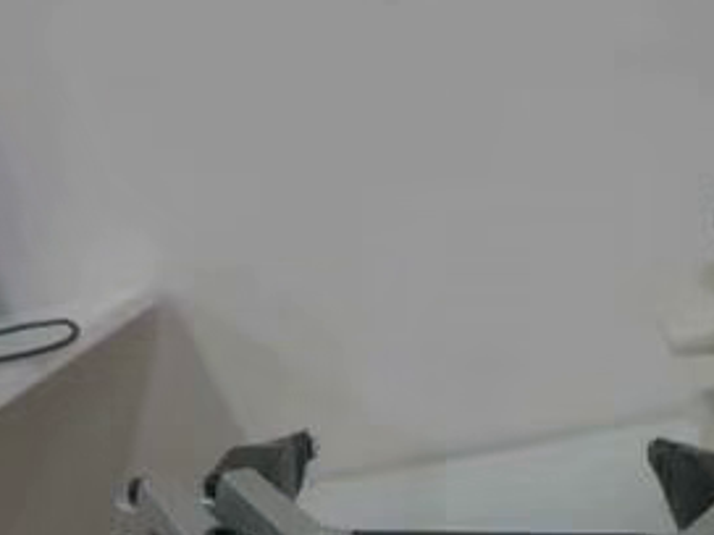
Relative to the camera, the spot at (586, 418) sits at a depth of 28 inches.
The range from the camera to the spot at (597, 342) is 27 inches.
When the spot at (644, 24) and the spot at (93, 24) are compared by camera distance, the farther is the spot at (93, 24).
From the viewpoint of this photo, the spot at (647, 397) is 27 inches away.
The distance from the camera to the spot at (376, 460) is 30 inches.
